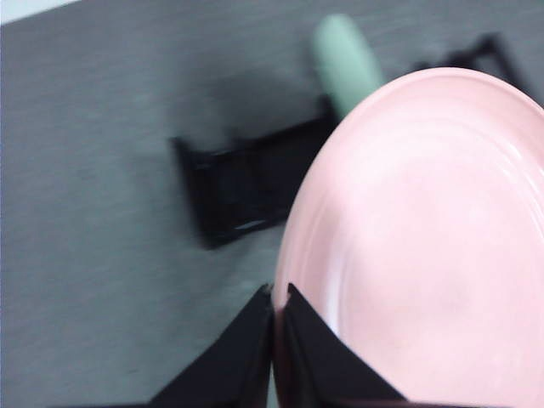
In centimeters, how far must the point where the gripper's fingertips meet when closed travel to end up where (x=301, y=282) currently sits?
0.8

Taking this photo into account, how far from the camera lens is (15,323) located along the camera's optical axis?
449mm

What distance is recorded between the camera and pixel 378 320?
0.472 ft

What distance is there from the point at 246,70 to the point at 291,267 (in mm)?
490

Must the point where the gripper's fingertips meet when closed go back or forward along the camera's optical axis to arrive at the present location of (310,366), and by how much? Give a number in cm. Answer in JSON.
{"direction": "back", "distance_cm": 4.6}

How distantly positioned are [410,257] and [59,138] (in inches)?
20.33

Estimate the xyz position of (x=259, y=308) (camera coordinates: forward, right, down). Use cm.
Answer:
(10.4, -0.5, 2.8)

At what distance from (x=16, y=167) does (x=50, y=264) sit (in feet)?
0.48

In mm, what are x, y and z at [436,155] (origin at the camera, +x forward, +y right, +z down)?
(167, 68, -21)

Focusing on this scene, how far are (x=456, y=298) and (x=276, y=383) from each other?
0.10 meters

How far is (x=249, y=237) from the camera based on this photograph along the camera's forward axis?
1.574ft

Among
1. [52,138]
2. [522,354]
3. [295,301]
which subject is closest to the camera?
[295,301]

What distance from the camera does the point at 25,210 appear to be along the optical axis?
1.611 ft

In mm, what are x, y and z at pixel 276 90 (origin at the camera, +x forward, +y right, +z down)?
(545, -3, -161)

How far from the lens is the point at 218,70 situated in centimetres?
55.5

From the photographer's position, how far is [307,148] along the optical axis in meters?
0.51

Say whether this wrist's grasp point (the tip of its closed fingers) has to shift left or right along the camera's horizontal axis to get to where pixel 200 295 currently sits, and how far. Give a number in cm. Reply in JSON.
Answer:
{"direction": "left", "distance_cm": 9.4}

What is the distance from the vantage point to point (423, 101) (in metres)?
0.16

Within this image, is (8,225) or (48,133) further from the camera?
(48,133)

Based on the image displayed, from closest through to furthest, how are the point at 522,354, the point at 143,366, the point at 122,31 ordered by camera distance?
the point at 522,354 → the point at 143,366 → the point at 122,31

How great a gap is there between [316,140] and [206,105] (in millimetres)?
161

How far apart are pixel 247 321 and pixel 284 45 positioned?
54.0 centimetres

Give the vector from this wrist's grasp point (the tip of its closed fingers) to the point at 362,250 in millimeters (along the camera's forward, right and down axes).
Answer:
(22, 31, -12)

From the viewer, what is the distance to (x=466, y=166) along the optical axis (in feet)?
0.57

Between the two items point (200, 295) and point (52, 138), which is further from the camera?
point (52, 138)

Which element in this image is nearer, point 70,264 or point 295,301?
point 295,301

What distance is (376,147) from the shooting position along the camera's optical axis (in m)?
0.15
